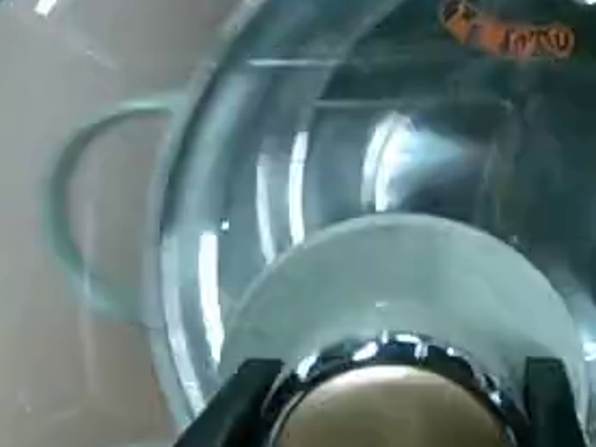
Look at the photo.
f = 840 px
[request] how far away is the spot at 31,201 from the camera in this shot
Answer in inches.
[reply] Maybe 15.2 in.
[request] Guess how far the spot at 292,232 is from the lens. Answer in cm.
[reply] Around 26.3 cm.
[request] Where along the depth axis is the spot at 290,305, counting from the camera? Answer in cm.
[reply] Estimated at 16.1 cm.
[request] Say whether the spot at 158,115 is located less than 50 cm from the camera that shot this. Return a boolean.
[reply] true
